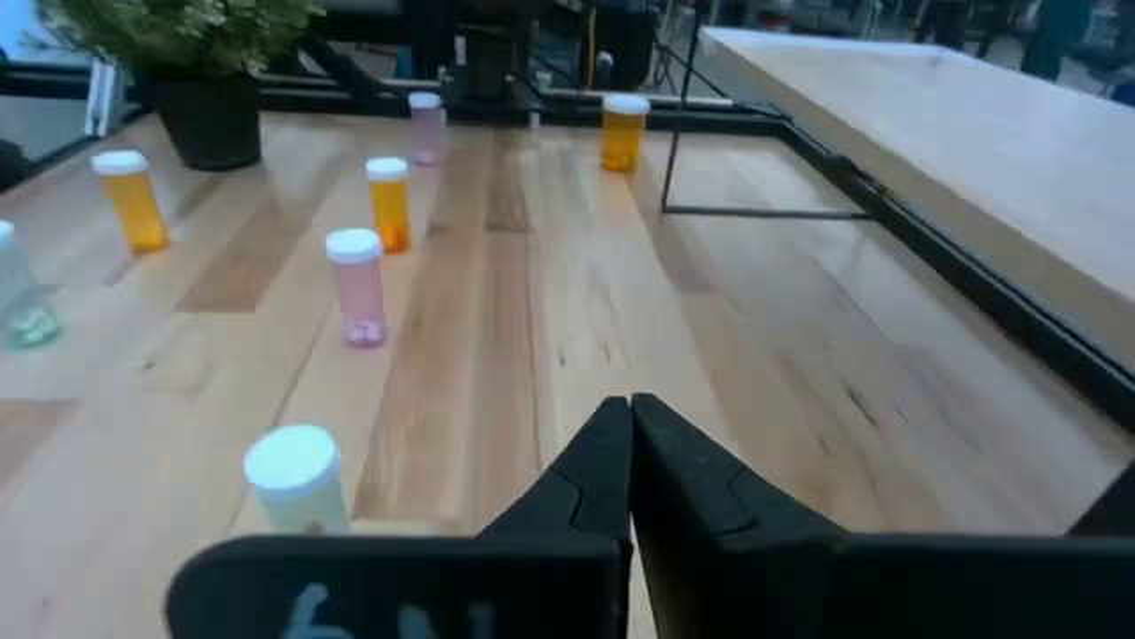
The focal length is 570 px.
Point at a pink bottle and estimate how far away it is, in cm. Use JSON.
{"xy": [352, 242], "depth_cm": 29.0}
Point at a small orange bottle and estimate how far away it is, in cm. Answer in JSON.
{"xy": [387, 169], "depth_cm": 37.5}
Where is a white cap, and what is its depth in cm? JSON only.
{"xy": [293, 455], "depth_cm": 17.7}
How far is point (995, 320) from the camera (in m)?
0.399
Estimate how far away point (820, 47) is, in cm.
40.6
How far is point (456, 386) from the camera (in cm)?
30.1
